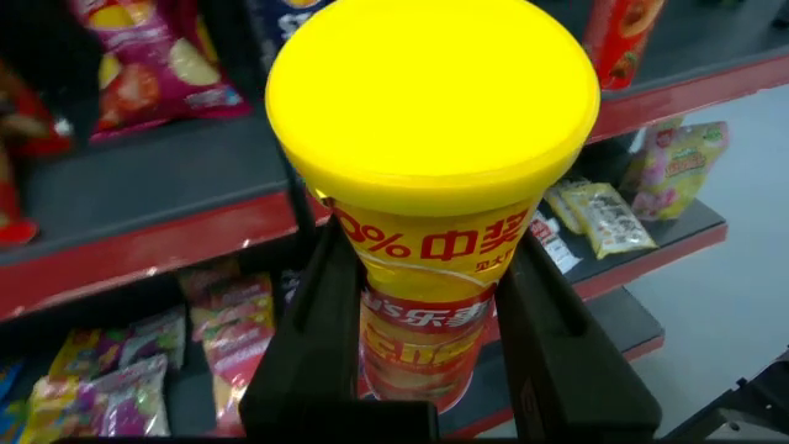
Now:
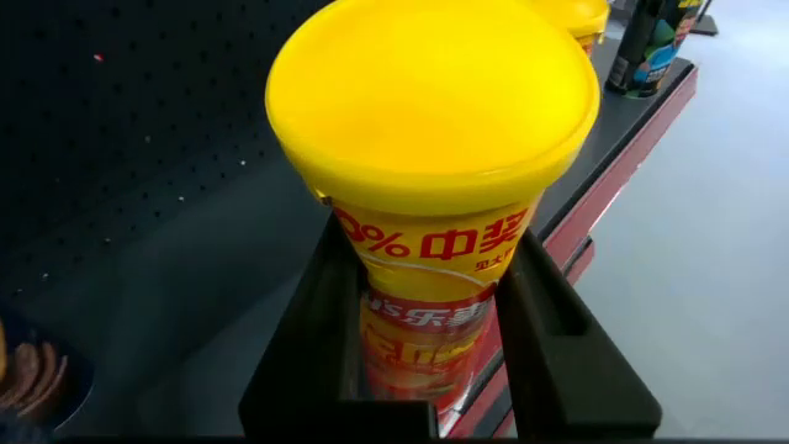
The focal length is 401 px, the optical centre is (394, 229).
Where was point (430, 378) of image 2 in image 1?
on the gripper
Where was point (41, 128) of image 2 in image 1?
out of view
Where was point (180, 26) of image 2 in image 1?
out of view
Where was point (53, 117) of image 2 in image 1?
out of view
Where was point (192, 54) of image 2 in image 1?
out of view
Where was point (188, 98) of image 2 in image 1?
out of view
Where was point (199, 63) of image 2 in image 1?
out of view
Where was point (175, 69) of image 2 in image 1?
out of view
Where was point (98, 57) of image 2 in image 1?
out of view
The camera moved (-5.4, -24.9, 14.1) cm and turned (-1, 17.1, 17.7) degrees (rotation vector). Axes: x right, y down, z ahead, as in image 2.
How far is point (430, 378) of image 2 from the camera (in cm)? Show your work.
Match in image 1: it moves with the camera, so can't triangulate
Depth by eye ≈ 12.2 cm
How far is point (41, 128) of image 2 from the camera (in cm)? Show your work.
Match in image 1: out of view, so can't triangulate
Depth by eye ≈ 29.9 cm
